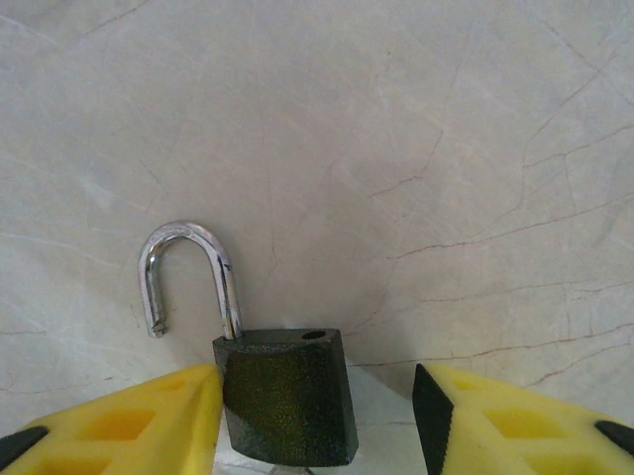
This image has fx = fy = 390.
deeper object, the spot at (39, 342) vs the spot at (527, 238) ... the spot at (39, 342)
camera-to-shackle at (227, 290) distance ... 3.9 inches
the dark padlock at (285, 401) depth from viewpoint ... 3.4 inches
the spot at (148, 265) depth (from camera) ... 4.0 inches
